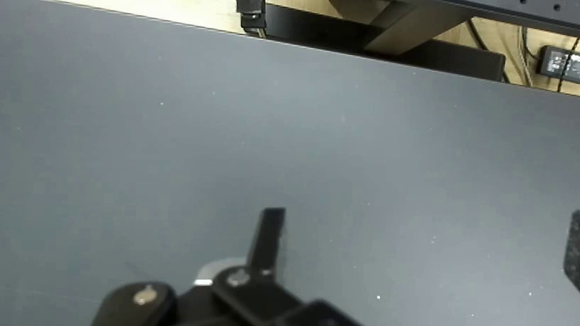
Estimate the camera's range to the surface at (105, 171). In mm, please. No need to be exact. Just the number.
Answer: 456
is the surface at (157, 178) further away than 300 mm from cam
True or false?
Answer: true
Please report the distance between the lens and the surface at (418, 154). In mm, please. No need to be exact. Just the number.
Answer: 459
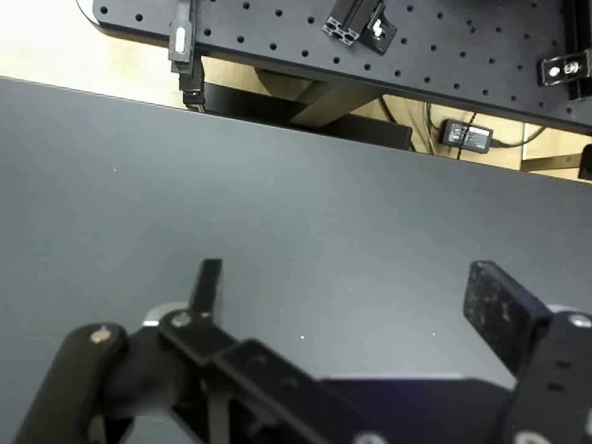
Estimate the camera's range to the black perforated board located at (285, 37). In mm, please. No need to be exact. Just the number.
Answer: 418
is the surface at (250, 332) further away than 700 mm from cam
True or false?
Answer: false
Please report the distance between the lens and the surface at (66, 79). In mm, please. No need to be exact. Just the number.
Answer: 1201
